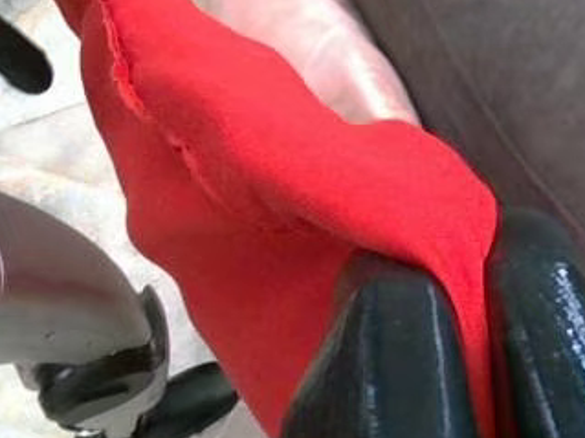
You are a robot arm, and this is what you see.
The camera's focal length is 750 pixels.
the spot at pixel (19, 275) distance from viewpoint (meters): 0.352
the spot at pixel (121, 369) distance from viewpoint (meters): 0.474
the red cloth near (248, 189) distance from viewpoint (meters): 0.102
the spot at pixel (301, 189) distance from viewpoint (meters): 0.085
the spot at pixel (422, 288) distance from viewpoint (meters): 0.065
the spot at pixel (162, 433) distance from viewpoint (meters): 0.699
